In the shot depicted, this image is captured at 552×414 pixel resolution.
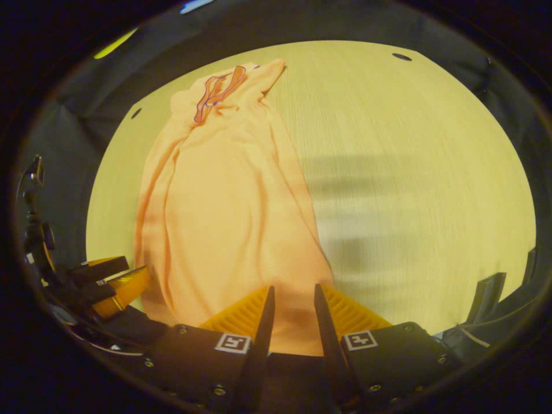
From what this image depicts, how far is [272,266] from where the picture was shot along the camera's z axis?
0.541ft

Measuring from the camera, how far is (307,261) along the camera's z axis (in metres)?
0.16

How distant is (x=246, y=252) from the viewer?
177mm

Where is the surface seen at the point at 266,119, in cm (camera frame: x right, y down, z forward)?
(-1.5, -13.1, 21.8)

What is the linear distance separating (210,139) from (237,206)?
0.13m

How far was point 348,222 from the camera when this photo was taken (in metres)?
0.16

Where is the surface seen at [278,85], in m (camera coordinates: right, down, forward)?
(-0.002, -0.236, 0.253)

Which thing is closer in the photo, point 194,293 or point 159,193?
point 194,293

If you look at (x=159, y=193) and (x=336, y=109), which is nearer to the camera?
(x=336, y=109)

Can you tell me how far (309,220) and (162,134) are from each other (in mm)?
354

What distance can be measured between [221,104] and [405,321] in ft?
1.32

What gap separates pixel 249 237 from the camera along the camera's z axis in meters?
0.18

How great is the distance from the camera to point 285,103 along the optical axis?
230 millimetres

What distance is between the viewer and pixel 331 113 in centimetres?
20.1

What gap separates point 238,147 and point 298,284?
0.19 metres

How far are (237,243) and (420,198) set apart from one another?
7.62 inches

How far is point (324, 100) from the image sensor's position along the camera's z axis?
21.2cm

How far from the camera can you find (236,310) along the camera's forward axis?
10.3cm

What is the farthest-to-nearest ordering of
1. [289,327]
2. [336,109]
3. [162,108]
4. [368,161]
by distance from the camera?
[162,108] > [336,109] > [368,161] > [289,327]

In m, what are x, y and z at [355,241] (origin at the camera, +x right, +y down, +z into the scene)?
(0.072, 0.035, 0.153)

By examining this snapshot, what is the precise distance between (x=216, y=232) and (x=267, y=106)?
20.3cm

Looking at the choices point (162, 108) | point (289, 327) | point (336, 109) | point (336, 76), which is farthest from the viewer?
point (162, 108)
